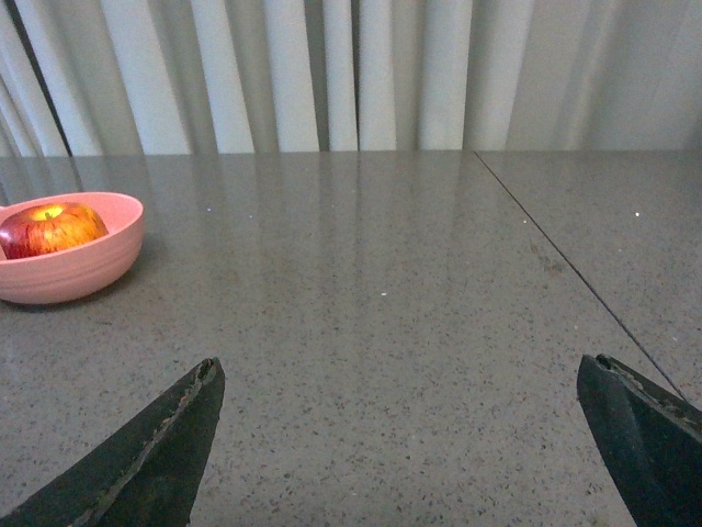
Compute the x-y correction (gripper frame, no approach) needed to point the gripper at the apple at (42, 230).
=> 23.8 cm left / 6.6 cm down
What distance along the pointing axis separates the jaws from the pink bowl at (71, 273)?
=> around 18.6 cm
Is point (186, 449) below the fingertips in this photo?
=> yes
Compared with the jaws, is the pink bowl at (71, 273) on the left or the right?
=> left
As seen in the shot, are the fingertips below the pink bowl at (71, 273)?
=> yes
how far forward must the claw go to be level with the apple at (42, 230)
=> around 21.5 cm
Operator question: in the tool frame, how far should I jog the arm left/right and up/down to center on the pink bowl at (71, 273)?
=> 20.6 cm left / 8.6 cm down
